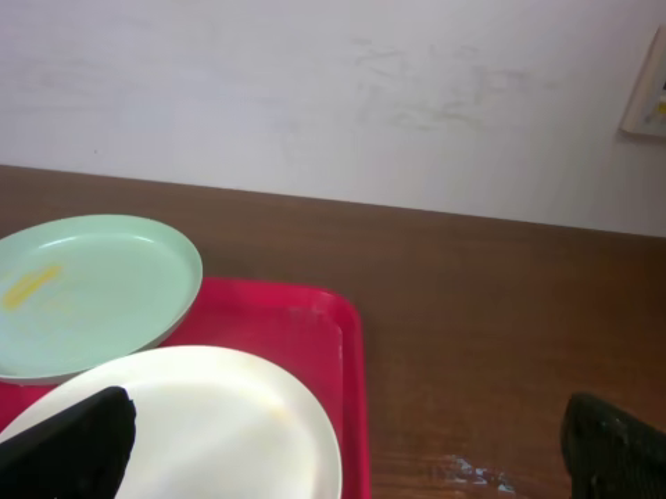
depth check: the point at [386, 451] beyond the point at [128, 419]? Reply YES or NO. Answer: YES.
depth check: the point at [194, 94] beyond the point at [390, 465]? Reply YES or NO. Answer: YES.
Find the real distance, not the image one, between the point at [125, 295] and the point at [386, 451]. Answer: About 24.2 cm.
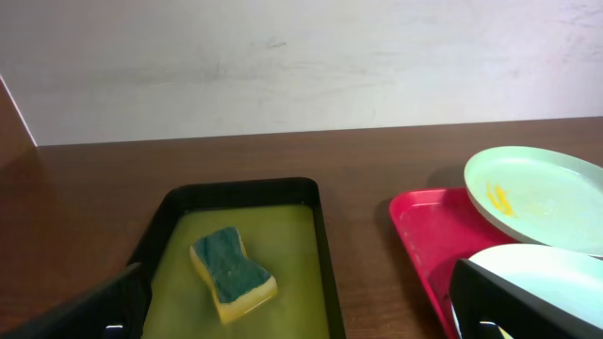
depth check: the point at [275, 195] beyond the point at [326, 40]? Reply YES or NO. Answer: NO.
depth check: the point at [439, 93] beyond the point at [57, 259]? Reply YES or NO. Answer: YES.
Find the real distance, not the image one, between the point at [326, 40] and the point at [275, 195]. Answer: About 30.5 cm.
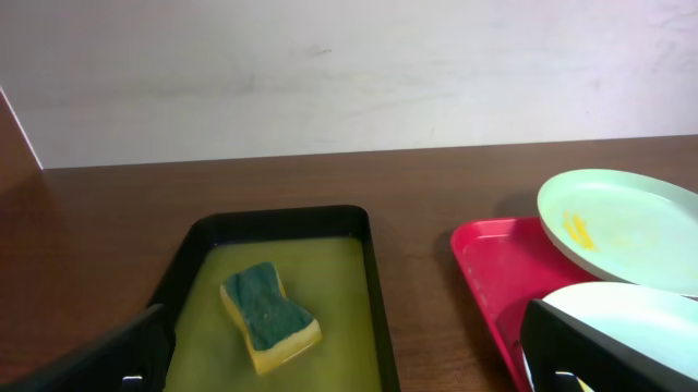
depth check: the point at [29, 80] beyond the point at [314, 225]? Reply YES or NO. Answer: YES.
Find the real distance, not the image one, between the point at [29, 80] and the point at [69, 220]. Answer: About 25.7 cm.
